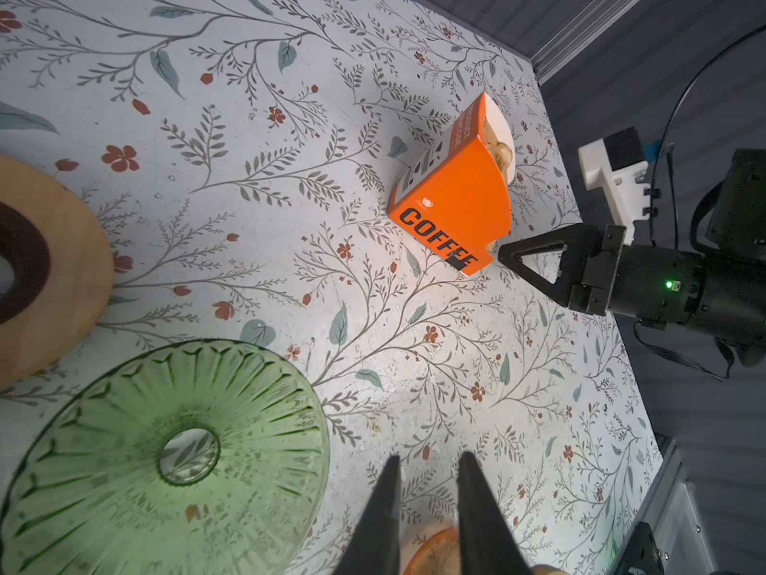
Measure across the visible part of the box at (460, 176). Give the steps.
Physical size ≈ 8.8 cm
Endpoints: (429, 148), (510, 220)
Size in the image = √((510 − 429)² + (220 − 148)²) = 108 px
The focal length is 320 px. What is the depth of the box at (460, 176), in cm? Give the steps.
Distance = focal length × physical size / size in the image = 320 × 8.8 / 108 = 26.1 cm
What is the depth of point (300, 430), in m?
0.15
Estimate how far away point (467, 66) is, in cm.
46.2
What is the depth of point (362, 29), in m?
0.34
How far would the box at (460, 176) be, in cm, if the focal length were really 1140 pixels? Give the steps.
Distance = focal length × physical size / size in the image = 1140 × 8.8 / 108 = 92.9 cm
